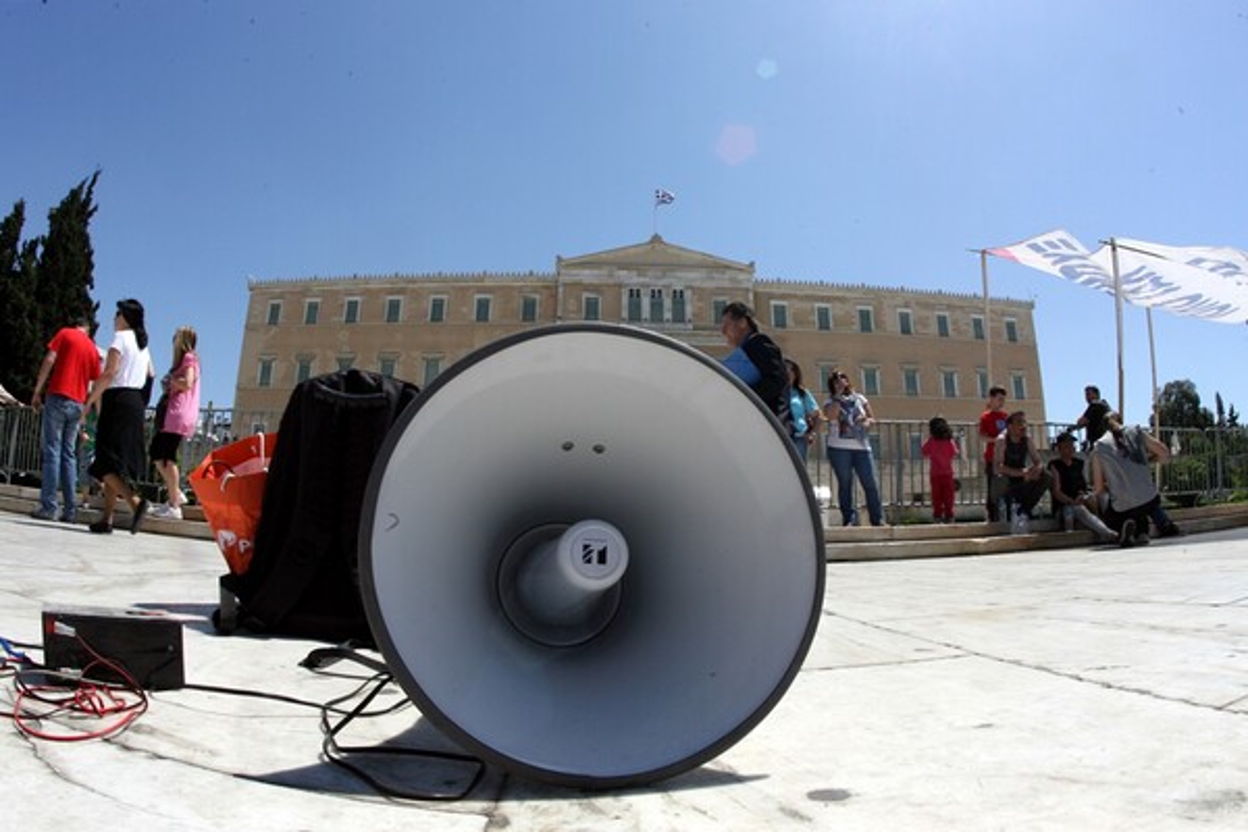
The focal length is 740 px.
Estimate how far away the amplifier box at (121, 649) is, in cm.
177.1
